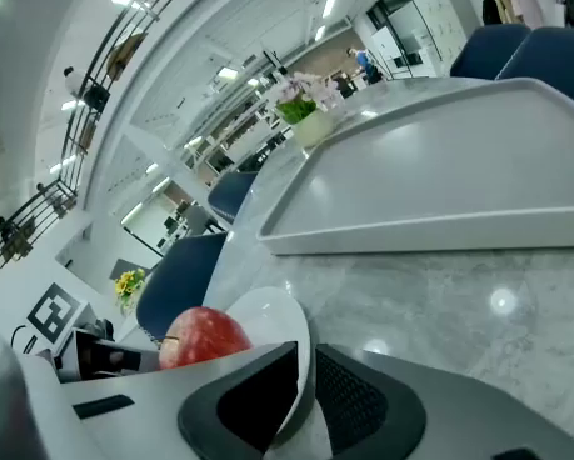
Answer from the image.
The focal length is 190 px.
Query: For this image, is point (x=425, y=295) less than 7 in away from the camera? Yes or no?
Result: Yes.
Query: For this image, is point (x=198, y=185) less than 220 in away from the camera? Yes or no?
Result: Yes.
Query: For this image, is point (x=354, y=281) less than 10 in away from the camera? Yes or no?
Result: Yes.
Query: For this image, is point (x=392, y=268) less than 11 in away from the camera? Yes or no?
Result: Yes.
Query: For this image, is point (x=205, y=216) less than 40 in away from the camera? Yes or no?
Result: No.
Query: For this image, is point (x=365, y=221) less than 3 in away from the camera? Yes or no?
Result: No.
